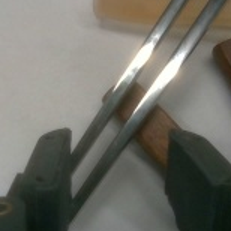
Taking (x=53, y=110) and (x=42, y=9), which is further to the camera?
(x=42, y=9)

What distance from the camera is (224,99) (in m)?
0.138

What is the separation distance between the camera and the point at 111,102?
0.131 metres

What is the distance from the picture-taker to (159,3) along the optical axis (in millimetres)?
147

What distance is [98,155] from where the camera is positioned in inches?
5.21

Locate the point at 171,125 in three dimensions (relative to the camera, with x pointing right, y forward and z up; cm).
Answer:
(2.1, 12.5, -0.4)

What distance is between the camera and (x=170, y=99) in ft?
0.461

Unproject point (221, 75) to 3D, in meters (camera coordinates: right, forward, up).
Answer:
(0.044, 0.143, 0.017)

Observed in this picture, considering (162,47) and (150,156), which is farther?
(162,47)

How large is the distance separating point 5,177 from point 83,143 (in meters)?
0.036

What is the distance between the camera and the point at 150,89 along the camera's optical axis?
0.135m

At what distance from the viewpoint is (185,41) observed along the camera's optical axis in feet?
0.473

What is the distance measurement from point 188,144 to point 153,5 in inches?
3.31

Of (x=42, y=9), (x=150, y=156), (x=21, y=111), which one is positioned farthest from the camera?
(x=42, y=9)

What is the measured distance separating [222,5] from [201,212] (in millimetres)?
100

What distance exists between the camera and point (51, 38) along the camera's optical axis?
16.1 cm

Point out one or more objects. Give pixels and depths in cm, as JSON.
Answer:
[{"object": "metal chopsticks", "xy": [176, 65], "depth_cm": 14.2}]

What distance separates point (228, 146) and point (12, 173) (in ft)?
0.286
